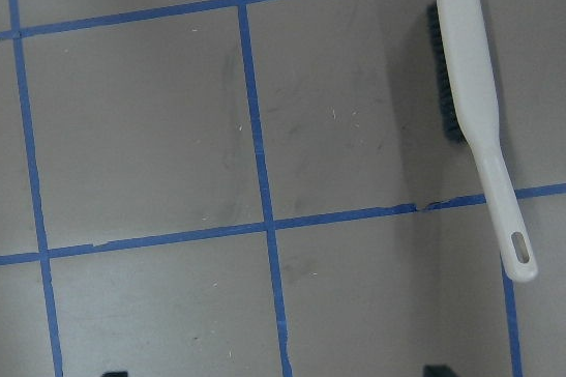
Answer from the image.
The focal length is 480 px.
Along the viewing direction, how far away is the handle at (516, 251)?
Roughly 415 millimeters from the viewpoint.
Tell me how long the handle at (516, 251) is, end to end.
I'd say 119 millimeters.
